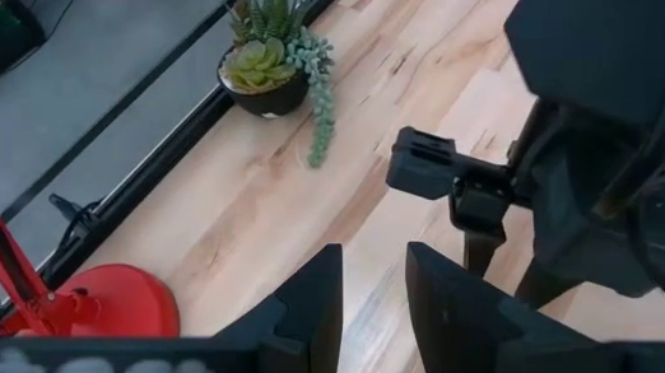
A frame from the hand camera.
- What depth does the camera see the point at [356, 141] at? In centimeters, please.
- 43 centimeters
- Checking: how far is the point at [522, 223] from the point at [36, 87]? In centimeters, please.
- 249 centimeters
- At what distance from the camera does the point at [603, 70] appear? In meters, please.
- 0.12 meters
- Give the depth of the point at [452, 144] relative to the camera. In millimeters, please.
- 228 millimeters
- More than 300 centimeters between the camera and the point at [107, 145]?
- no
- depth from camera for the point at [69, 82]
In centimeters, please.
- 207 centimeters
